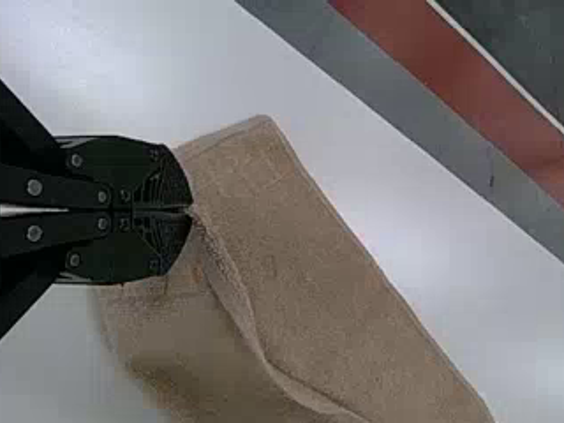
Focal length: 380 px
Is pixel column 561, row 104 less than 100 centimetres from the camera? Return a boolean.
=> False
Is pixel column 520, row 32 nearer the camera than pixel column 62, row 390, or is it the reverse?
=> pixel column 62, row 390
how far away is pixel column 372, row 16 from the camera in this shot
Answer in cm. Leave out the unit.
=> 211.0
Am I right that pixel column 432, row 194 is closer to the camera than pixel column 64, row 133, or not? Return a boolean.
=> False
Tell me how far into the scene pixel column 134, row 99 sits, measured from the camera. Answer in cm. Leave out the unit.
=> 32.7
